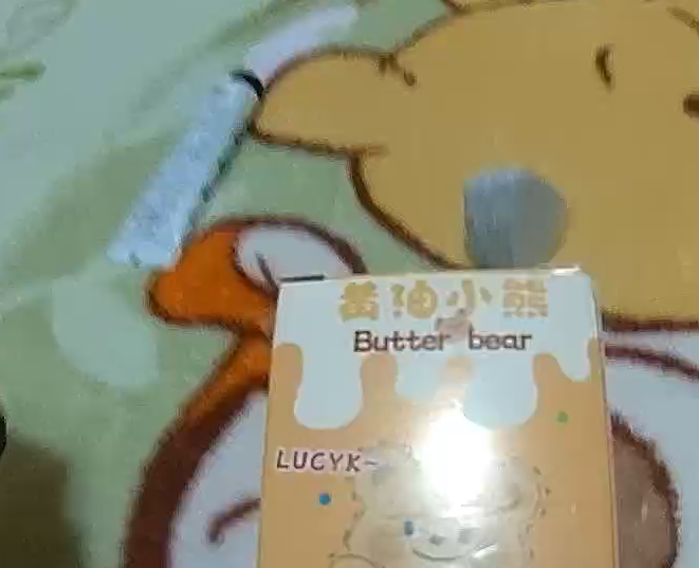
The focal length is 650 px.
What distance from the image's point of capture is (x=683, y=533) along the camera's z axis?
16.4 centimetres

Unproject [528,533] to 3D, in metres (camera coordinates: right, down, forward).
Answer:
(0.021, 0.030, 0.072)

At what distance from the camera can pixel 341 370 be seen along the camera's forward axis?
0.284 ft

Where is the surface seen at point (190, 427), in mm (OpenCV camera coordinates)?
(-55, 47, 216)

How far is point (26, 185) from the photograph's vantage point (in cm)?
31.6

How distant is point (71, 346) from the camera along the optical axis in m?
0.247

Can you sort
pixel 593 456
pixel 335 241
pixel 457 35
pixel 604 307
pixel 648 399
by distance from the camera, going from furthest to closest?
pixel 457 35 > pixel 335 241 > pixel 604 307 > pixel 648 399 > pixel 593 456

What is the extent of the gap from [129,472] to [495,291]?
0.167m

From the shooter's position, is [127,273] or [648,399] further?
[127,273]

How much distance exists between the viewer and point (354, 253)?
0.252m

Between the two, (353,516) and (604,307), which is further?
(604,307)

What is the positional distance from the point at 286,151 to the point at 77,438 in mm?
153

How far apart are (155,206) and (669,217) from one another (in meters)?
0.217

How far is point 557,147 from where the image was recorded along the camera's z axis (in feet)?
0.869

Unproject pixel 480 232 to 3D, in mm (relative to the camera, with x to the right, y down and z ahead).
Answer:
(46, -19, 232)

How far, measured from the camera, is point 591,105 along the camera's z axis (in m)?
0.279

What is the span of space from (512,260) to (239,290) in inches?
4.06

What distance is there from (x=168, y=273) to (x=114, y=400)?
59 mm

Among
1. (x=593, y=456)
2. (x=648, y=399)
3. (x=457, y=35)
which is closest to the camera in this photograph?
(x=593, y=456)

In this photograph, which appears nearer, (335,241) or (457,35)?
(335,241)

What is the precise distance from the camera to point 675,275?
218mm

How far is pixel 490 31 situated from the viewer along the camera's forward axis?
32.6 cm

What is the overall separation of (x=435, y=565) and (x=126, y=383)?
18.6cm
